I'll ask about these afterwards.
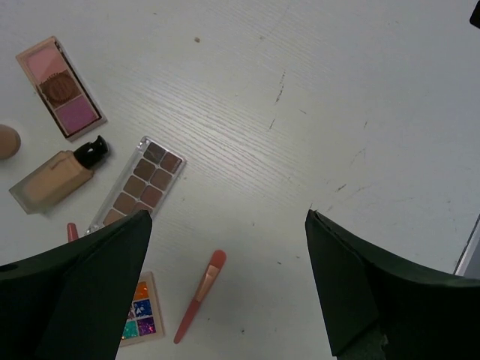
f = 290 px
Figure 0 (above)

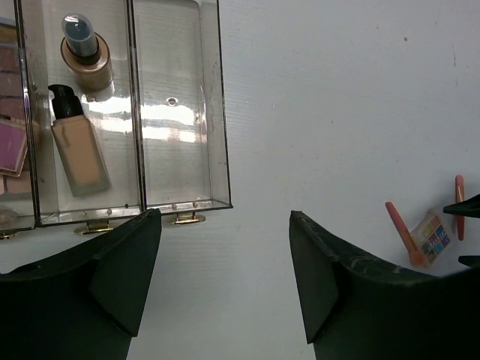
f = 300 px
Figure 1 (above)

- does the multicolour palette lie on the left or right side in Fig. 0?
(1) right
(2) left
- (2) left
